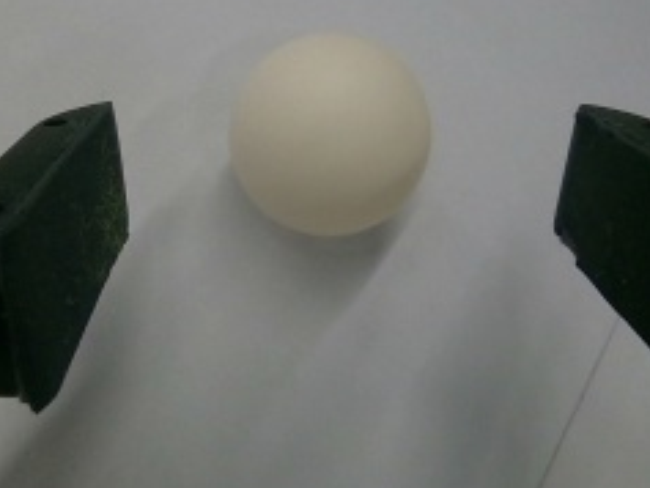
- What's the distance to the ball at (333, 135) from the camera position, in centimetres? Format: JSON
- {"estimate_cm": 10.3}
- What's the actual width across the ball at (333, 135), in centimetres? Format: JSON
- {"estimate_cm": 3.7}
